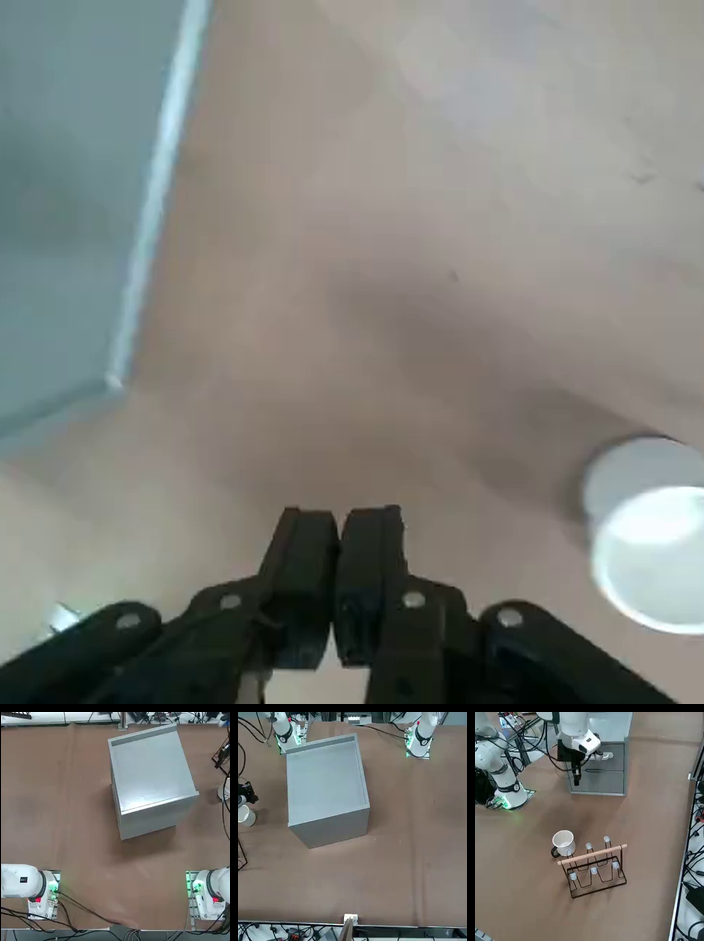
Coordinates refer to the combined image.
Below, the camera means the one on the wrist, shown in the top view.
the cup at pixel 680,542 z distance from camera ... 14.5 inches
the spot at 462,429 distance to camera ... 16.3 inches
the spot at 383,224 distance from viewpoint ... 15.4 inches
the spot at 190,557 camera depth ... 20.0 inches
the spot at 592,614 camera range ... 16.7 inches
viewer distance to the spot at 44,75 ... 11.5 inches
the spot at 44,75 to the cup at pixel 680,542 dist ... 18.4 inches
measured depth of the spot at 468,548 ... 17.2 inches
